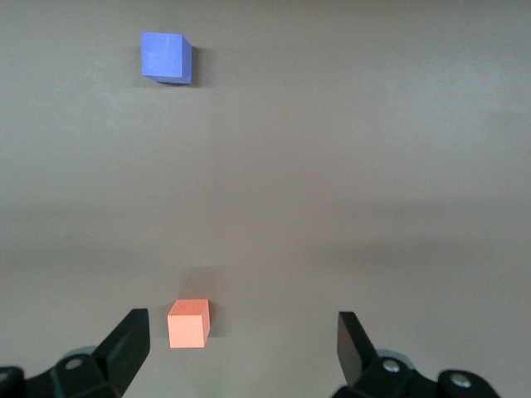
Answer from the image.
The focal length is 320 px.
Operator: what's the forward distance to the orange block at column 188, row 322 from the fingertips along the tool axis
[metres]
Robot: about 0.370 metres
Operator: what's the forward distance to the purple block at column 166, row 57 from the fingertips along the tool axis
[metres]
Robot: about 0.334 metres
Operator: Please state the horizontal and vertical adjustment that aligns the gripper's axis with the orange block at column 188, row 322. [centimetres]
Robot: left: 12.2 centimetres and down: 19.7 centimetres
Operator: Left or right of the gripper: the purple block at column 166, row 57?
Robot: left
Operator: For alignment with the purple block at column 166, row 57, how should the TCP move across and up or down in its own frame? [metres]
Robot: left: 0.135 metres and up: 0.232 metres
